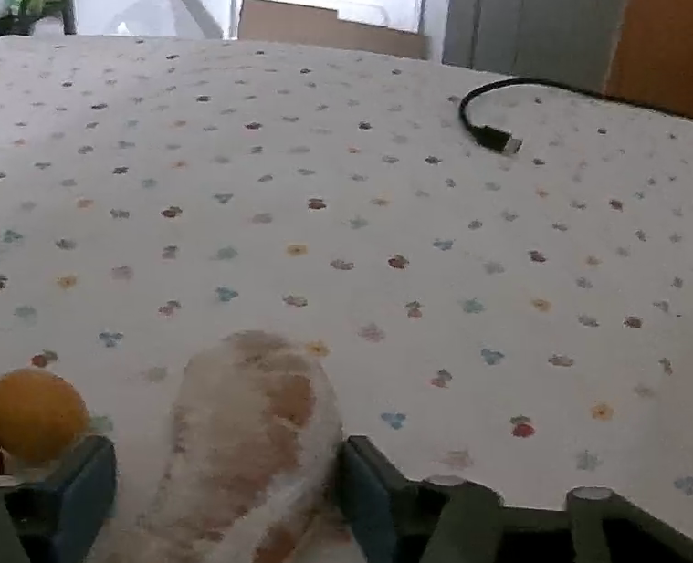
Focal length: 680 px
**The surface at (447,212) — depth?**
About 0.273 metres

**please estimate depth for the surface at (222,297)**
About 0.219 metres

**Report the point-to-point distance between the surface at (234,315) and the surface at (118,110).**
About 0.179 metres

**Is the surface at (656,380) or the surface at (676,198) the nearer one?**
The surface at (656,380)

**Check whether the distance from the camera to the surface at (234,315) is below 0.5 metres.**
Yes

**How far does the camera sit from the surface at (574,25)?**
About 1.443 metres

**does the camera sit more than 0.6 metres from the surface at (118,110)**
No

**Please compute the straight-line distance between the surface at (574,25) and the surface at (222,297).**
About 1.480 metres

